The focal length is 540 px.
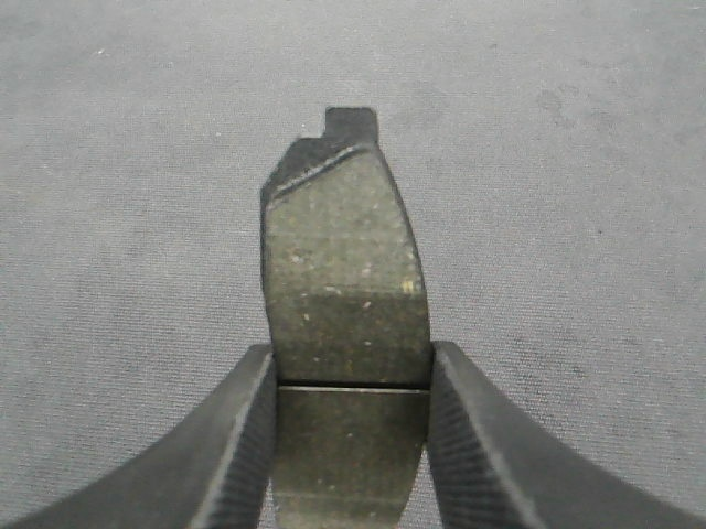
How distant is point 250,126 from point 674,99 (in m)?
0.348

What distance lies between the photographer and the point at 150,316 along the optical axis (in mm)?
375

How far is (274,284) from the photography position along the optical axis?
0.118 m

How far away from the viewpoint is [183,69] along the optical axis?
520 mm

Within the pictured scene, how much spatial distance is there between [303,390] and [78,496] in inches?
2.39

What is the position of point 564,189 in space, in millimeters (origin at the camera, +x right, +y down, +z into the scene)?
(156, -43, 404)

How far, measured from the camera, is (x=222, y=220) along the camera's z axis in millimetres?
414

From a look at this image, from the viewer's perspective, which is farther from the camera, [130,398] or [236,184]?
[236,184]

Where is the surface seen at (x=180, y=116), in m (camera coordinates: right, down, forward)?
(-0.152, -0.115, 0.484)

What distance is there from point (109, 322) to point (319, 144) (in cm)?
30.9

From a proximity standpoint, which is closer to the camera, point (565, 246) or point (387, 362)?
point (387, 362)

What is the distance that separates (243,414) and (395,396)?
45 mm

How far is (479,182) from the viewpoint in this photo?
16.31 inches

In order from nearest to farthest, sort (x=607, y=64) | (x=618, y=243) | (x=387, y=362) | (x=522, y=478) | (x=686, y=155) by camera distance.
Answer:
(x=522, y=478) < (x=387, y=362) < (x=618, y=243) < (x=686, y=155) < (x=607, y=64)

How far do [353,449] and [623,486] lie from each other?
0.070 metres

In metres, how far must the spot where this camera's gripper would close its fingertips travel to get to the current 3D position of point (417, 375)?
0.014

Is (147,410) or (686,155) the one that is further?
(686,155)

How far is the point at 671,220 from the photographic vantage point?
0.381 metres

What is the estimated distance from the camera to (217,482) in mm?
69

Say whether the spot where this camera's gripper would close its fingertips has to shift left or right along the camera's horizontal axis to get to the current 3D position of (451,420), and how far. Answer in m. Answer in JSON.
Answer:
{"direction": "right", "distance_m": 0.018}

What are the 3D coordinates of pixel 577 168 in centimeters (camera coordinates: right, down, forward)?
(17.0, -5.9, 41.4)

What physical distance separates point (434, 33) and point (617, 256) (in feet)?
0.905

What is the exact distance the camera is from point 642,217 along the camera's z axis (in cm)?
38.5

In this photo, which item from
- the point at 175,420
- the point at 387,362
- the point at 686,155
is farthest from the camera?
the point at 686,155

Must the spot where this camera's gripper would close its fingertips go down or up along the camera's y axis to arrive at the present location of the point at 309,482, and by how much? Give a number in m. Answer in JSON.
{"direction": "down", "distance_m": 0.027}

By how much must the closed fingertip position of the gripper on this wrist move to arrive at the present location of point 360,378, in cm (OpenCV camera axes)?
(0.2, -0.1, 0.0)

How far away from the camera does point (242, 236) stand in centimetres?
40.5
